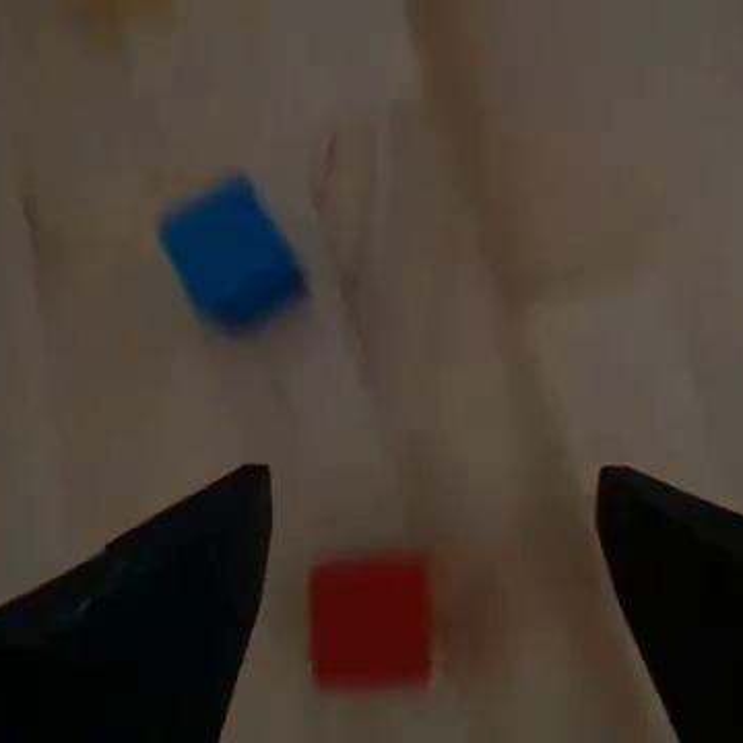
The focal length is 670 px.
Q1. Scanning the image from left to right, is the red cube located at (370,622) passed before the blue cube located at (230,248)?
A1. no

Q2. Suppose the red cube located at (370,622) stays put and the blue cube located at (230,248) gets nudged away from it. Seen from the camera, does the blue cube located at (230,248) slide right or left?
A2. left

